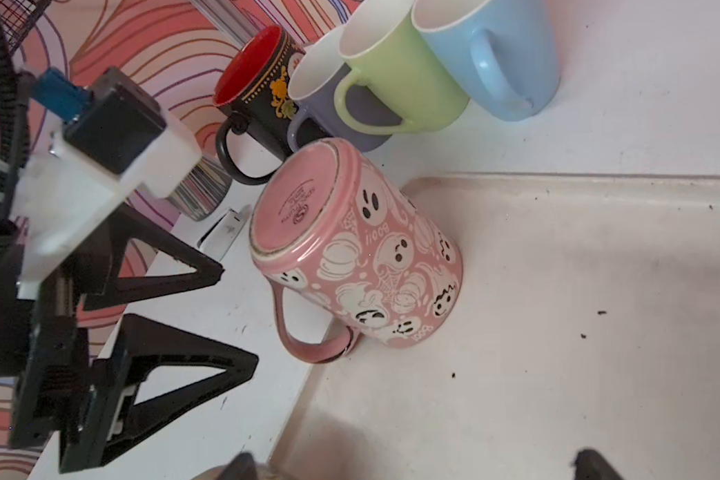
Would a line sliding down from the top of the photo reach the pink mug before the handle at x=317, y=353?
Yes.

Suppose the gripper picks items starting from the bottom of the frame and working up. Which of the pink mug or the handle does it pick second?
The pink mug.

